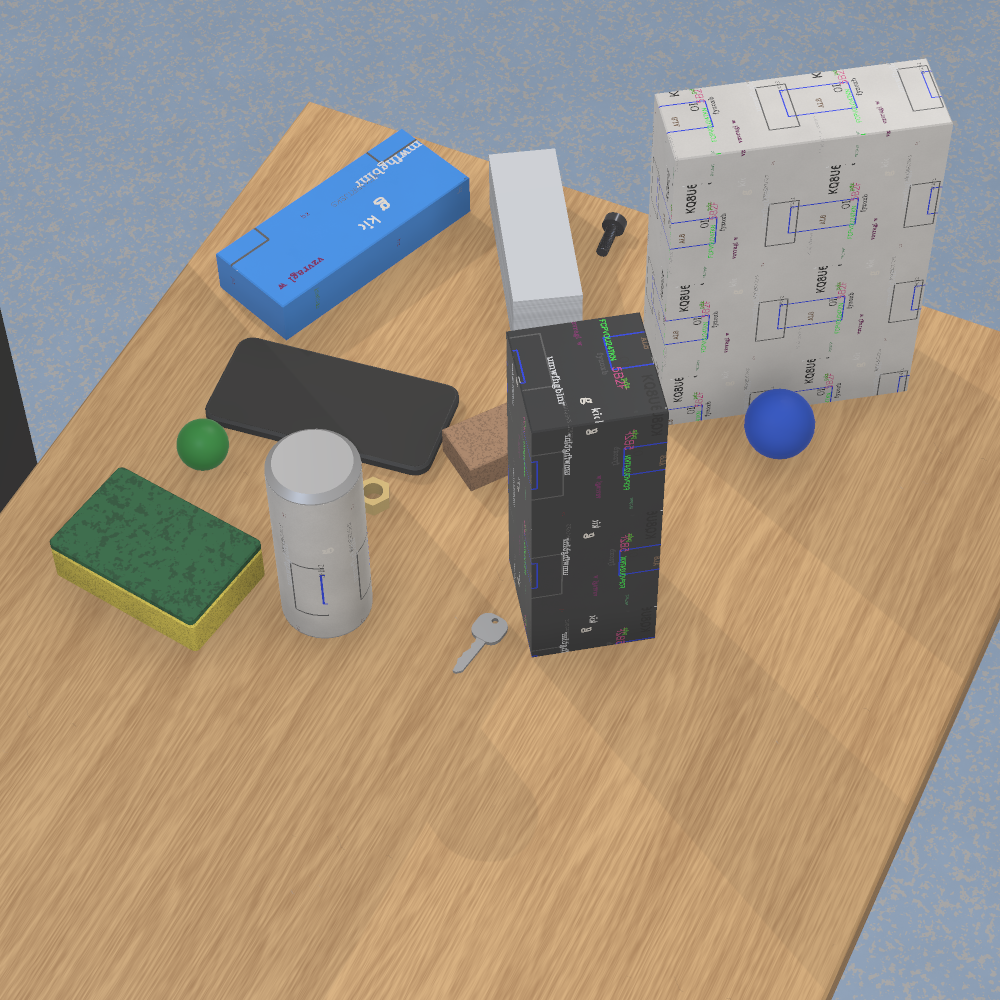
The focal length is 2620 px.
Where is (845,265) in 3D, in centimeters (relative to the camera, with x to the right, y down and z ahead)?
(20.1, -13.6, 152.3)

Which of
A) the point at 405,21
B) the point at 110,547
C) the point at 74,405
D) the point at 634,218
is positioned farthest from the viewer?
the point at 405,21

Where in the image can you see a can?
(319, 532)

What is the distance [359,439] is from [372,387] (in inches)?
1.66

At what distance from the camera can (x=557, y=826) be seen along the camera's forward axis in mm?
1437

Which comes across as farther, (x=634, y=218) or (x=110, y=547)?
(x=634, y=218)

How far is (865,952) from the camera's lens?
2427mm

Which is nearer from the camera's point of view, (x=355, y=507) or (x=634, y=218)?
(x=355, y=507)

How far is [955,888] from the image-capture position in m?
2.47

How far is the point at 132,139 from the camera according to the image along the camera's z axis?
10.160 ft

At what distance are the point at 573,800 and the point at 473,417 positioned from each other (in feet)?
0.87

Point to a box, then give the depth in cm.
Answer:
(585, 482), 138.5 cm

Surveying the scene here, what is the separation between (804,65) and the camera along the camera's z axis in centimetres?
316.3

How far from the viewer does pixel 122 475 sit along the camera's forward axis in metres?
1.55

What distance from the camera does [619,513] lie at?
1412 mm

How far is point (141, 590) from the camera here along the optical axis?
149.7 cm

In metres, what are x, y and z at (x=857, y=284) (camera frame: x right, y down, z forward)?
(0.210, -0.127, 1.538)

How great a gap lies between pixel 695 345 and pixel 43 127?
5.660 feet

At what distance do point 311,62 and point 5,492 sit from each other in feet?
3.39
